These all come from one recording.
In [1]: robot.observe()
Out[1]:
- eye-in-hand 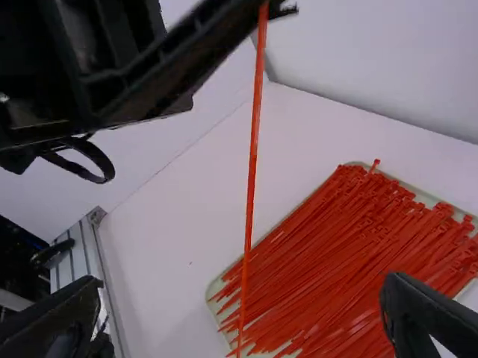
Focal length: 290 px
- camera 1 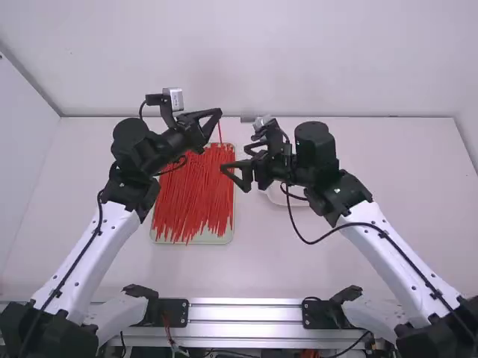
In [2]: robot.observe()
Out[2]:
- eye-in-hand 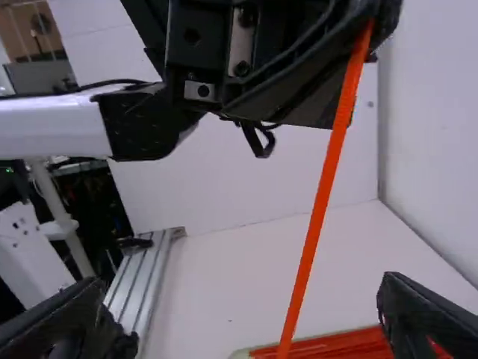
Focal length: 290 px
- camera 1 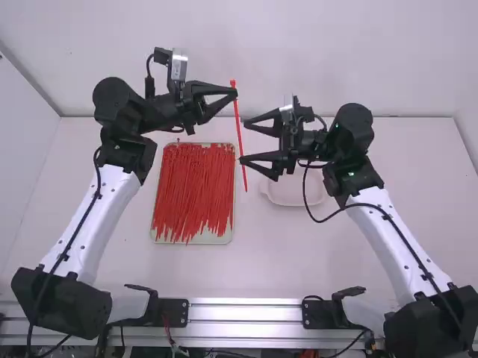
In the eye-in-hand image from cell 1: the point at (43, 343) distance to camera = 69 mm.
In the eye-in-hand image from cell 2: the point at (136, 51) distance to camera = 700 mm.
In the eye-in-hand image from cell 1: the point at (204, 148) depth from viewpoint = 807 mm.
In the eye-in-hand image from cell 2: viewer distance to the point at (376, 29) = 80 mm.
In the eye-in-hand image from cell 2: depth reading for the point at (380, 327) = 517 mm.
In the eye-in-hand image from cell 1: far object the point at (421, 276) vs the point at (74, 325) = The point at (421, 276).
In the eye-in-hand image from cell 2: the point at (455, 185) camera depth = 619 mm.
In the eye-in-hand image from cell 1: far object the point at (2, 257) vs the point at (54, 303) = The point at (2, 257).
